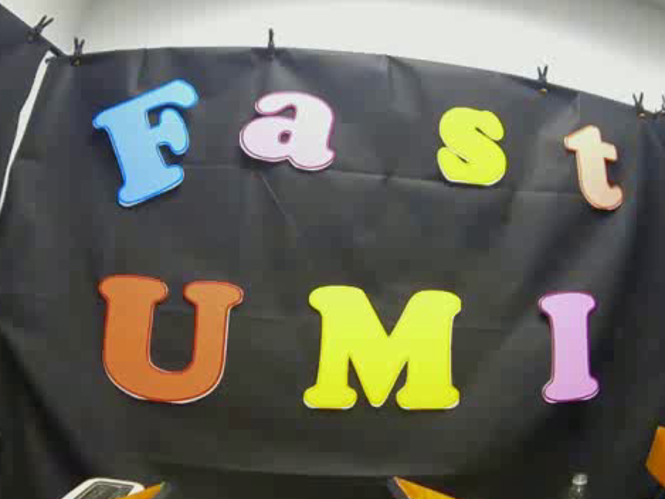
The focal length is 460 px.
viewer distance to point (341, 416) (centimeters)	87.0
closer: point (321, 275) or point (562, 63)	point (321, 275)
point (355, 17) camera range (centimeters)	142.7
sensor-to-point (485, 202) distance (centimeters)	101.1
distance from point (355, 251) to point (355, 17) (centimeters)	105.8
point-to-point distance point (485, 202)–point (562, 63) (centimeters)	71.6
